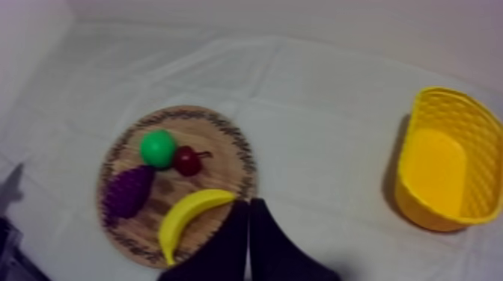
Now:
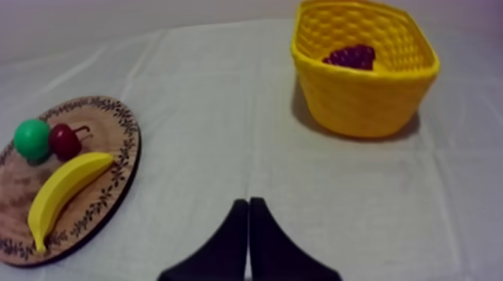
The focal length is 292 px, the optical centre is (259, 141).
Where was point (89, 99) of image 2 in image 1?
[206, 113]
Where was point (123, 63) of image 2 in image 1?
[241, 70]
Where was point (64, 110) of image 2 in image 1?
[180, 116]
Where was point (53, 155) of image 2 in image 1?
[173, 169]
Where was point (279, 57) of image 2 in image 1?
[387, 114]
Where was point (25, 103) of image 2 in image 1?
[134, 84]
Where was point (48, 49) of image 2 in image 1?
[155, 18]
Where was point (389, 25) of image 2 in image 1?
[487, 128]
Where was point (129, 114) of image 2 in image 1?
[248, 148]
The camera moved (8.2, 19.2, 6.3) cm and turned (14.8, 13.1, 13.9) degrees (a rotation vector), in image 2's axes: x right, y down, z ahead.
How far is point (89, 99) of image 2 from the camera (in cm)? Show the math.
Match in image 1: (206, 113)
Lens distortion: too large to triangulate
Estimated depth: about 43.5 cm
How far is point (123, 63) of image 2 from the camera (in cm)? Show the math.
Match in image 1: (241, 70)
Lens distortion: too large to triangulate
Estimated depth: about 52.4 cm
